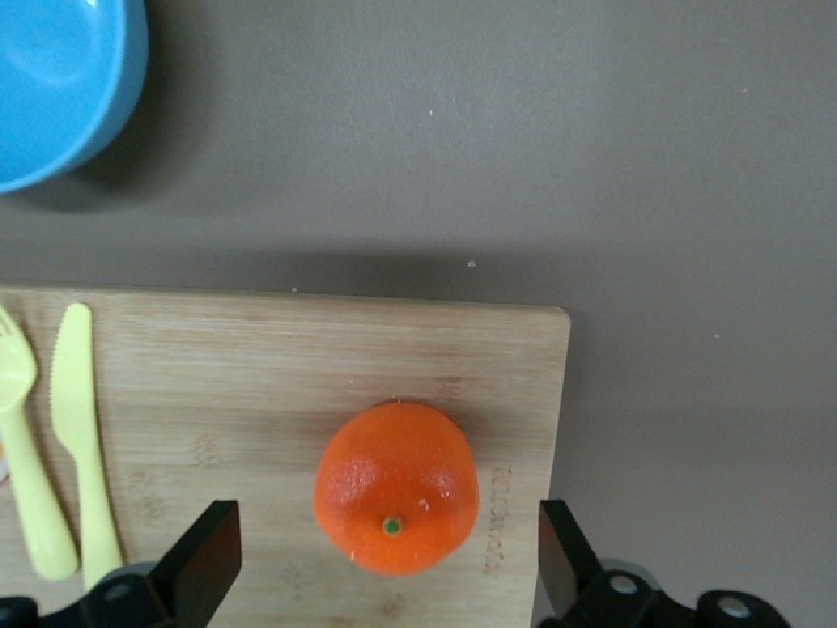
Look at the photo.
- nearest to cam (the cutting board|the orange): the orange
- breadth of the orange: 72 mm
- the orange at (396, 491) to the cutting board at (228, 391) dist: 103 mm
